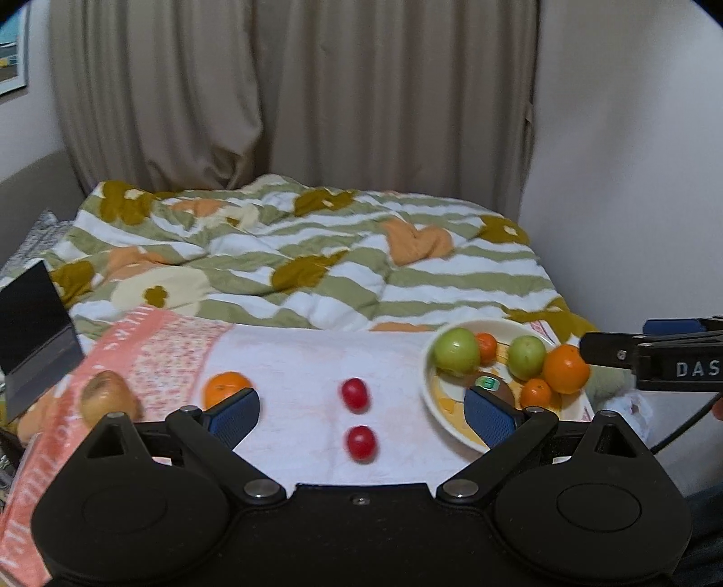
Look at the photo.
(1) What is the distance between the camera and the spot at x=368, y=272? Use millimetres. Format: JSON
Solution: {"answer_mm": 814}
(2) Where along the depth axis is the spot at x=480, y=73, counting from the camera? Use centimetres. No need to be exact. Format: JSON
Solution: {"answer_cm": 106}
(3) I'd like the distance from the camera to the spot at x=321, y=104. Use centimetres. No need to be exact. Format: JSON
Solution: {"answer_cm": 119}
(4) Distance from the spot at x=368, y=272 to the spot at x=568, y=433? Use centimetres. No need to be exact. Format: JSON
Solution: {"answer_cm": 74}
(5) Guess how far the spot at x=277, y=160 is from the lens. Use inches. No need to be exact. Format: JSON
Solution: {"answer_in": 52}
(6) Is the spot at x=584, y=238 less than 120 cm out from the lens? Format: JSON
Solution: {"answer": true}
